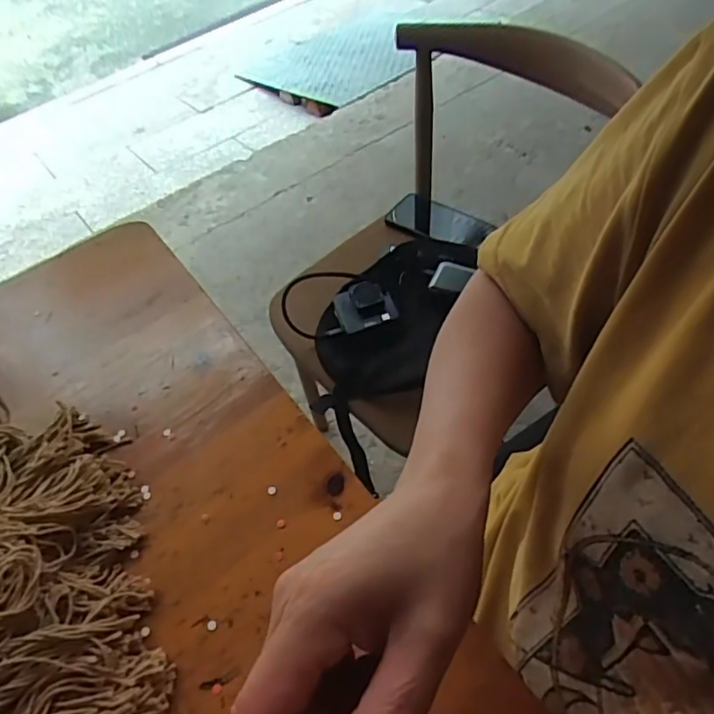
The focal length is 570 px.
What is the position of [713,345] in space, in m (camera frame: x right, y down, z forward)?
(0.138, -0.004, 0.222)

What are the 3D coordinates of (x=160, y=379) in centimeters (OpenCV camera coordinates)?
(-14.7, 1.8, 42.9)

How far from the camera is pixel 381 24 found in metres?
2.293

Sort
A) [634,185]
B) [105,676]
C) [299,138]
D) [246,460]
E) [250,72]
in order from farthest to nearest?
[250,72], [299,138], [246,460], [105,676], [634,185]

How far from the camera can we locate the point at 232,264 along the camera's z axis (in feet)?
4.739

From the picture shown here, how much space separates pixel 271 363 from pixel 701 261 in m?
1.094

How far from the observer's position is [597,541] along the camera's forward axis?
0.885 feet

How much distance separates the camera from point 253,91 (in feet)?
6.685

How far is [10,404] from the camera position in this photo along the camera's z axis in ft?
1.403

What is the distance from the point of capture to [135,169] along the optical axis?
1893 millimetres

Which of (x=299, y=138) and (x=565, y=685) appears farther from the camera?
(x=299, y=138)

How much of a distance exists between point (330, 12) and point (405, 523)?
2.578 m

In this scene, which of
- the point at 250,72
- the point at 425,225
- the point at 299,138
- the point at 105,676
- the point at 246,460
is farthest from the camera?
the point at 250,72

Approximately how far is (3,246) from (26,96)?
1020mm

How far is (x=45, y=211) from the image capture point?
1.752 m

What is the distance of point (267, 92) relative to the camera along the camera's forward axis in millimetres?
2031

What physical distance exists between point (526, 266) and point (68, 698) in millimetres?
335

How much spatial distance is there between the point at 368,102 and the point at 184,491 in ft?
5.470

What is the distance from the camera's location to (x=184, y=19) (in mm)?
2522

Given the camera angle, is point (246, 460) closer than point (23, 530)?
No

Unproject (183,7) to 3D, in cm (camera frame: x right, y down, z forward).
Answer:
(-73.2, -147.5, 248.4)

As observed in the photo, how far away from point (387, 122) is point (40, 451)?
1560mm

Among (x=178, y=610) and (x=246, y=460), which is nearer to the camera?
(x=178, y=610)
